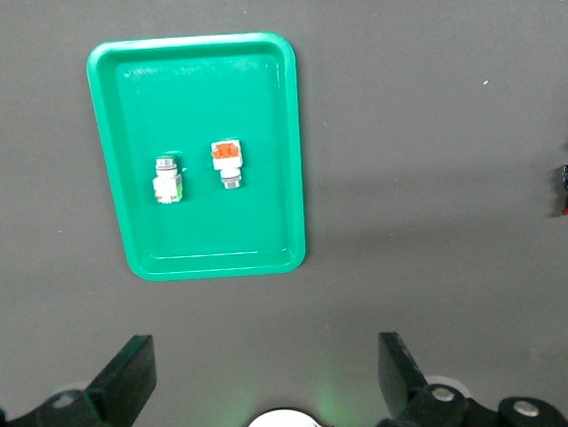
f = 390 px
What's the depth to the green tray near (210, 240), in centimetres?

58.9 cm

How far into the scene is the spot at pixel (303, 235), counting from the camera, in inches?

22.0 in

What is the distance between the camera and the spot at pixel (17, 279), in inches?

23.9 in

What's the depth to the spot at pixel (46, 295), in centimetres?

61.7 cm

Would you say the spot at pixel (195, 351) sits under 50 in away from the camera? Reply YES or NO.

YES

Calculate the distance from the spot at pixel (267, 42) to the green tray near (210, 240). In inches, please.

11.5 in

